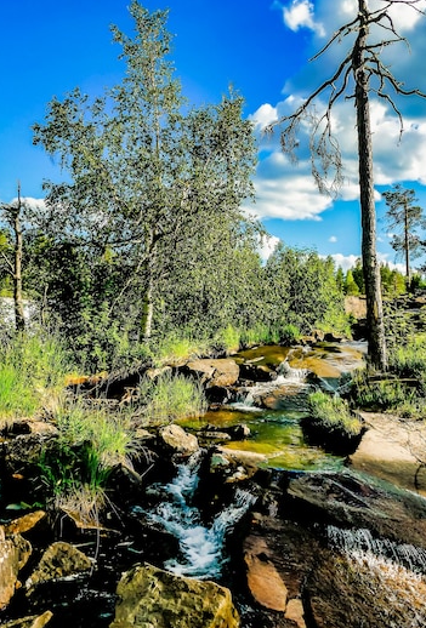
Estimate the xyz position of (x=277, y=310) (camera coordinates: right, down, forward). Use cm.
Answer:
(302, -14, 1831)

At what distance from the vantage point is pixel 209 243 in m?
12.0

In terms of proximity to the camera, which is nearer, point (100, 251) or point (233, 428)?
point (233, 428)

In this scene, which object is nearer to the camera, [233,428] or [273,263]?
[233,428]

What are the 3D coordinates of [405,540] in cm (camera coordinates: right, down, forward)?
(170, 199, 340)

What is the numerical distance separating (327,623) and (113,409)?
5.57m

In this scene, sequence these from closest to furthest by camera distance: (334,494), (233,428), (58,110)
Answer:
(334,494)
(233,428)
(58,110)

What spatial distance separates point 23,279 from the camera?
10533 millimetres

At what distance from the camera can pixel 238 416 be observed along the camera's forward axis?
8143 mm

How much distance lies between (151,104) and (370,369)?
381 inches

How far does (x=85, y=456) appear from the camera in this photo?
422 centimetres

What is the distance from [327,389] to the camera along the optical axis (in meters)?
9.89

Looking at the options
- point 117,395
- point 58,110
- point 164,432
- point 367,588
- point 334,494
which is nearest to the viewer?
point 367,588

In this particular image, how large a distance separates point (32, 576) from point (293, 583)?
6.54 feet

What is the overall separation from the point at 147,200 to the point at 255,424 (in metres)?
6.95

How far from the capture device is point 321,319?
20385 mm

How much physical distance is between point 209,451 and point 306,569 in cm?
252

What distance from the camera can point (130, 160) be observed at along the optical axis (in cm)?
1098

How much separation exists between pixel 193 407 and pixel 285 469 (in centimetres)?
334

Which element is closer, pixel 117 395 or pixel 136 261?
pixel 117 395

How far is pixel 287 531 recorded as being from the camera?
3.67 metres

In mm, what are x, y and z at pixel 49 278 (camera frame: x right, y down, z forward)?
(-4296, -939, 10462)

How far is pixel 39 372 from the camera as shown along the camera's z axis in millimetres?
7162
